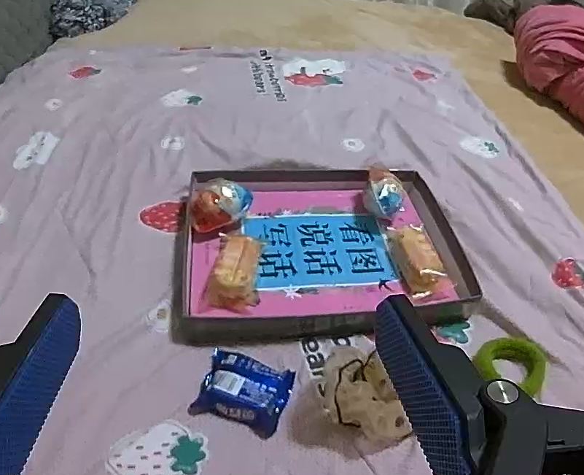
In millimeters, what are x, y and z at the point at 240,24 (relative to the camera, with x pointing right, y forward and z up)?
(-133, 1152, 591)

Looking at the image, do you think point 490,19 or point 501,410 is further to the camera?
point 490,19

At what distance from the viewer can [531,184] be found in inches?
25.54

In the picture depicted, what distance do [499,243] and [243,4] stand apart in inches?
47.50

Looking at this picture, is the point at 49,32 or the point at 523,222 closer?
the point at 523,222

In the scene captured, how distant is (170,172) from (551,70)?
881mm

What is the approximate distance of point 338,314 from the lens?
0.411 meters

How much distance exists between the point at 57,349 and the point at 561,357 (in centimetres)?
47.0

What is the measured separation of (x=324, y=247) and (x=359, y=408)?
0.738 feet

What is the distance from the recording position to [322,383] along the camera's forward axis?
38.6cm

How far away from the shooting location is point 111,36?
3.405 feet

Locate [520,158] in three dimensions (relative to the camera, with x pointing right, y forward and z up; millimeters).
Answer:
(397, 698, 122)

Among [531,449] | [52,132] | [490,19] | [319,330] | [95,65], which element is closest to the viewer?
[531,449]

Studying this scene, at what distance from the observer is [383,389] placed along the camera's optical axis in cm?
34.8

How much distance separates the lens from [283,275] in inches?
18.82

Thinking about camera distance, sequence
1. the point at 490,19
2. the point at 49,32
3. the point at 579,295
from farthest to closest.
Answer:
the point at 490,19, the point at 49,32, the point at 579,295

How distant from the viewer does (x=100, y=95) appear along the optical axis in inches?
28.20

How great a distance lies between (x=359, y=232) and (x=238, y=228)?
0.146 m

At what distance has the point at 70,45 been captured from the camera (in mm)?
1002

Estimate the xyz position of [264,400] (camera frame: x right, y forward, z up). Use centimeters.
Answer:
(-1.9, 34.6, -13.1)

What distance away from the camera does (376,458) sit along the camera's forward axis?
12.87 inches

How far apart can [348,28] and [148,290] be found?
1062mm

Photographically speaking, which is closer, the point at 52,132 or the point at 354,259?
the point at 354,259
